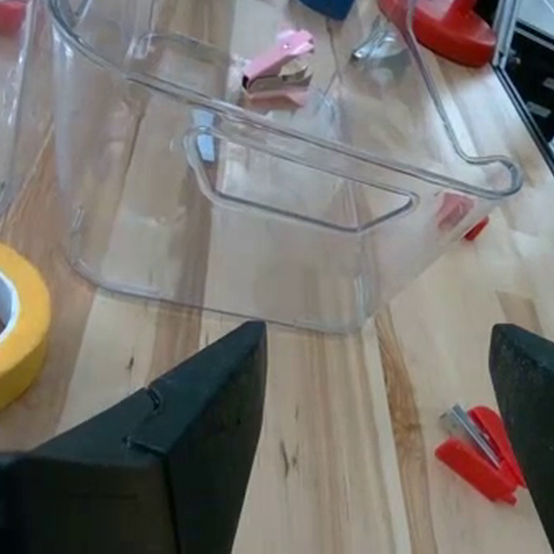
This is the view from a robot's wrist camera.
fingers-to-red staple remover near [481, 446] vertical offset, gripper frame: 107mm down.
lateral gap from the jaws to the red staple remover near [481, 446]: 57mm to the right.
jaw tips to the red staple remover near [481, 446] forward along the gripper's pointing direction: 105mm.
